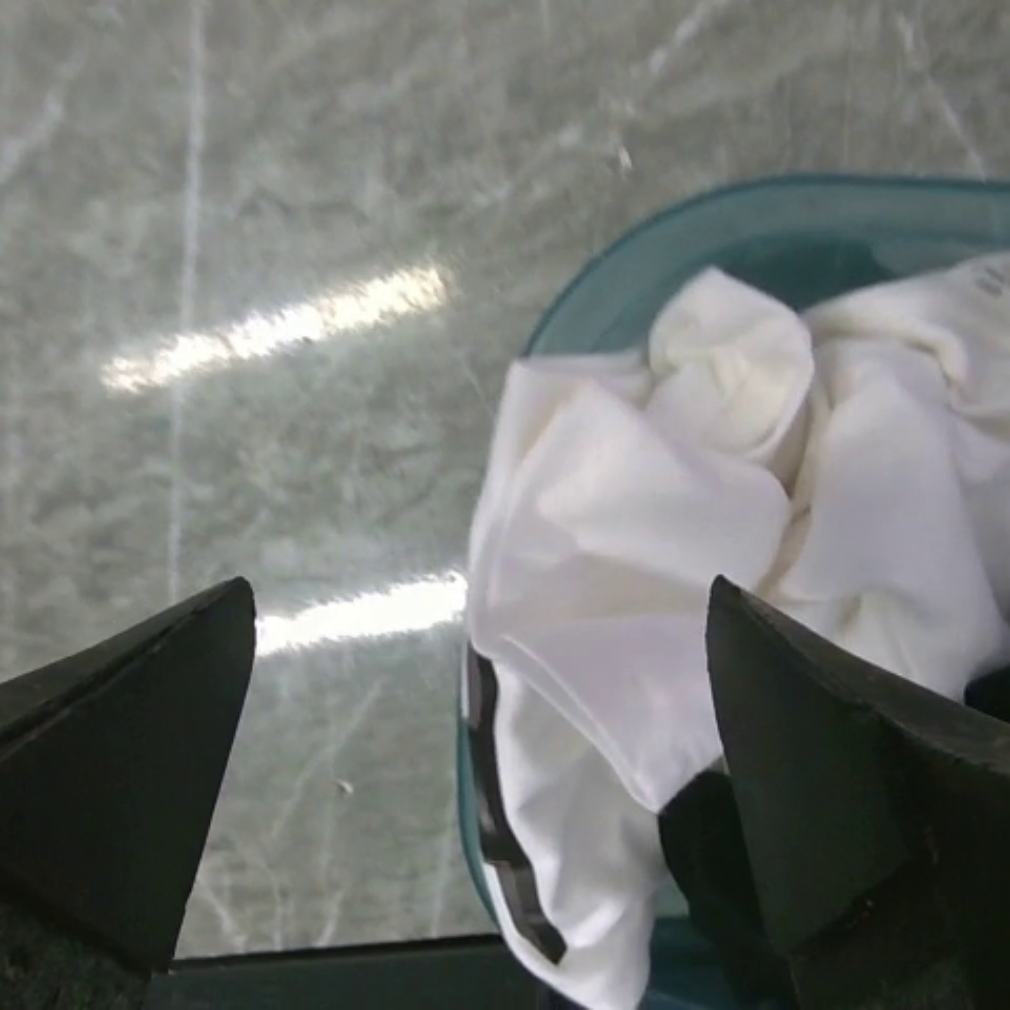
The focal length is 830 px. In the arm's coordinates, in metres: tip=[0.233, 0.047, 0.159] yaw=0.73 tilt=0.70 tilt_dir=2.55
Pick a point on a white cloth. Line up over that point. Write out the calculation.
White cloth: pixel (916, 461)
Where the gripper would land: (531, 534)
Offset right in the image ≈ 0.088 m
Offset up in the image ≈ 0.019 m
Image right, in the arm's axes = (cos(yaw), sin(yaw)) = (cos(0.73), sin(0.73)) = (0.745, 0.667)
Image up, in the arm's axes = (-sin(yaw), cos(yaw)) = (-0.667, 0.745)
Move = offset right · image right + offset up · image up = 0.088 · (0.745, 0.667) + 0.019 · (-0.667, 0.745) = (0.053, 0.073) m
Target = tip + move = (0.233, 0.047) + (0.053, 0.073) = (0.286, 0.120) m
Length of the move = √(0.053² + 0.073²) = 0.090 m
Lined up already (within 0.02 m)? 0.090 ≥ 0.02, so no
